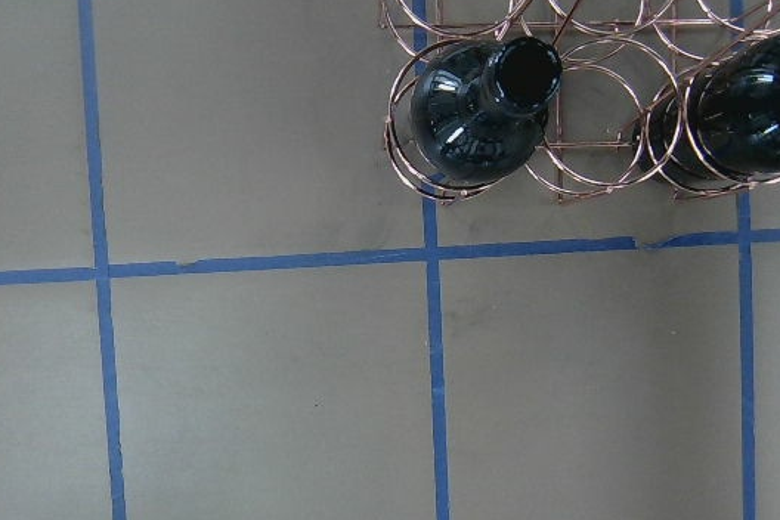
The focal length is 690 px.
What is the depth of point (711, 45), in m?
0.51
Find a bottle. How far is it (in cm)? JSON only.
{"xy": [507, 79], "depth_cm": 25.7}
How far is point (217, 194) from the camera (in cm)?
50.8
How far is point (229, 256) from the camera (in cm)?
51.1
